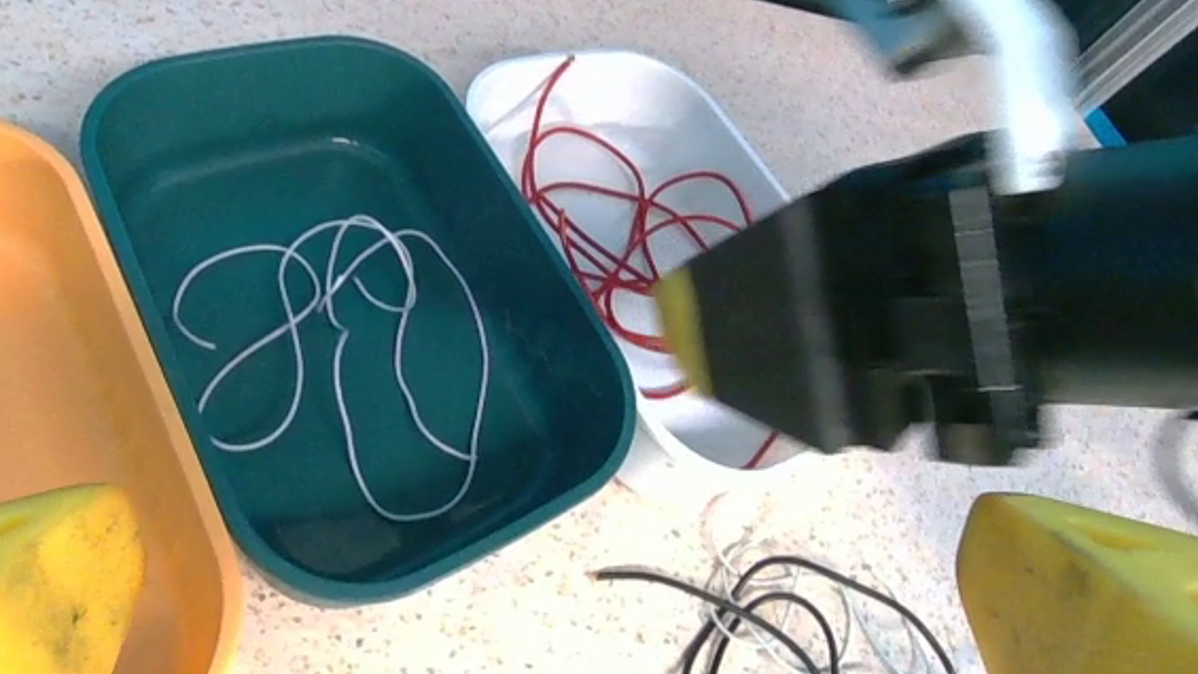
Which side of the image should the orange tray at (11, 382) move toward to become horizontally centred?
right
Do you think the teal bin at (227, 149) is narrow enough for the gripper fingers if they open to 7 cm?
no
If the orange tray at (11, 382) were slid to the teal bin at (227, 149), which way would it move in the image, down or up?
up
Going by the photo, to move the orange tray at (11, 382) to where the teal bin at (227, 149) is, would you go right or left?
right
